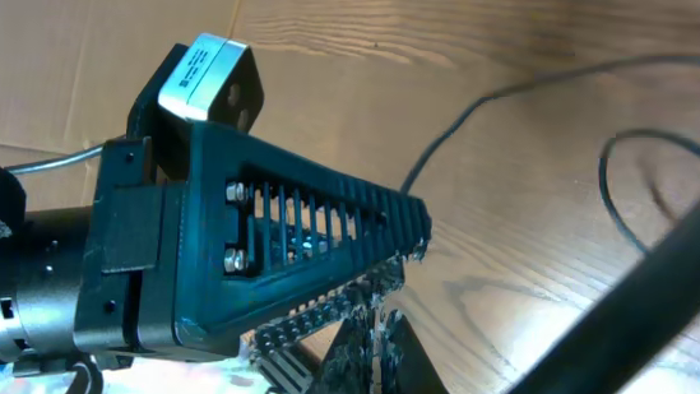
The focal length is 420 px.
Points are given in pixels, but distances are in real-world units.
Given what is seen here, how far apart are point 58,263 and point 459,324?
34.2 centimetres

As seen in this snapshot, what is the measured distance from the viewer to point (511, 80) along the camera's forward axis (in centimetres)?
38.2

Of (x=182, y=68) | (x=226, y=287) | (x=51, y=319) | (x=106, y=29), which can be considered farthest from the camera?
(x=106, y=29)

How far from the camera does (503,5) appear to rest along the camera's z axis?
397 millimetres

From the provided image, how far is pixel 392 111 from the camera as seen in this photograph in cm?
48.3

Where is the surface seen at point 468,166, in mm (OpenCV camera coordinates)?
(118, -30, 405)

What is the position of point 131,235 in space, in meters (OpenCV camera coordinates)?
(-0.060, 0.011, 0.115)

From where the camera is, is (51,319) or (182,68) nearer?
(51,319)

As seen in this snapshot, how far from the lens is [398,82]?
1.574 feet

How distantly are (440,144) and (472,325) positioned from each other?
0.602 feet

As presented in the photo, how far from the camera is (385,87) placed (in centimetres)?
49.4

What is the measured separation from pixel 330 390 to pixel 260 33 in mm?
728

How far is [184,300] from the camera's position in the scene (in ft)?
0.34

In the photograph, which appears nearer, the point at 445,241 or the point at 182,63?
the point at 182,63

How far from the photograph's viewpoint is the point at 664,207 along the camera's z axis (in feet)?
0.95

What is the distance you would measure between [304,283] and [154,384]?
0.97 metres

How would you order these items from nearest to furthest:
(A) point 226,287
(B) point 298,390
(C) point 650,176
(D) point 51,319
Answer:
(A) point 226,287, (D) point 51,319, (C) point 650,176, (B) point 298,390

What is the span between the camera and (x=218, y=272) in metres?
0.11

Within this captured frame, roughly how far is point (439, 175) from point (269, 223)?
32.5cm

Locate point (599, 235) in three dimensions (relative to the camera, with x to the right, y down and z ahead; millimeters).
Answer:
(198, 30, 317)

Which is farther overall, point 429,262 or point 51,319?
point 429,262

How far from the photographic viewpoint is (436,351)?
1.338ft

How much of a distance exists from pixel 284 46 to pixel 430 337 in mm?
480
